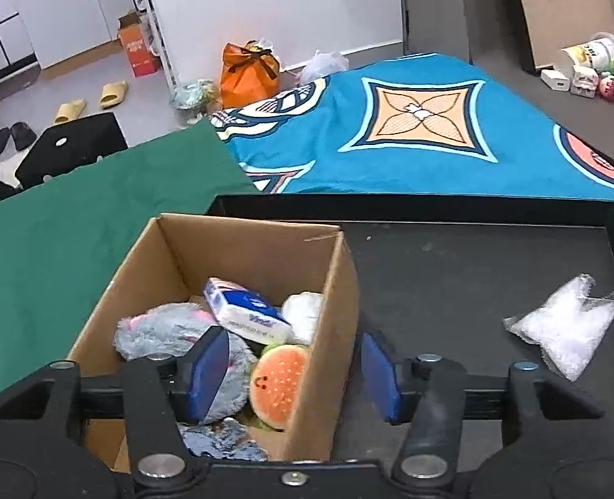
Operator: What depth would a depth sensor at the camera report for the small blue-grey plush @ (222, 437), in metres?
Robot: The camera is 0.279 m from the small blue-grey plush @ (222, 437).
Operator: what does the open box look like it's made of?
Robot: brown cardboard
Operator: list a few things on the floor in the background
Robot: yellow slippers, orange bag, red box
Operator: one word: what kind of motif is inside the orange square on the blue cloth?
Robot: floral
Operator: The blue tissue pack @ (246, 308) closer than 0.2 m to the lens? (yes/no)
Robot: no
